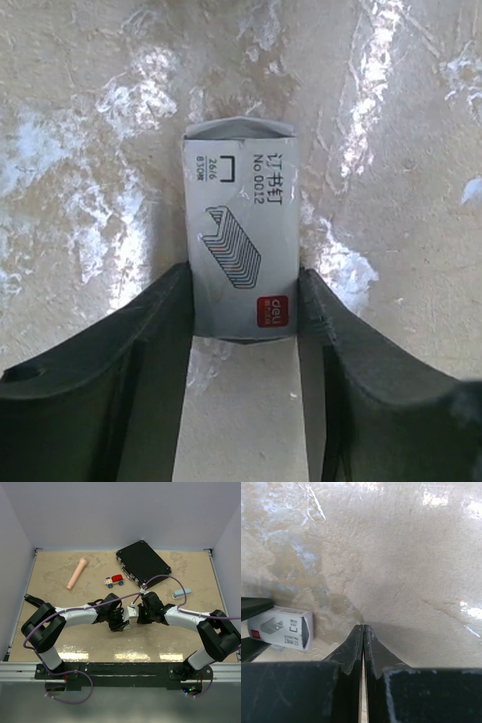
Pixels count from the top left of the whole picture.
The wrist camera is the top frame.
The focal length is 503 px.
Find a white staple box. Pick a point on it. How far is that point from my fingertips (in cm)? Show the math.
Where the fingertips would meet: at (245, 278), depth ≈ 14.8 cm
White staple box: at (242, 224), depth ≈ 13.1 cm
Forward = object depth - fingertip depth = 13.1 - 14.8 = -1.7 cm
Right of the fingertips ≈ 0.0 cm
Down from the fingertips ≈ -1.7 cm
Distance = sqrt(forward^2 + right^2 + down^2) = sqrt((-1.7)^2 + 0.0^2 + (-1.7)^2) = 2.4 cm
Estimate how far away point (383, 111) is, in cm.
14.8
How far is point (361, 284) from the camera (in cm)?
15.7
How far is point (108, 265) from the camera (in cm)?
14.9
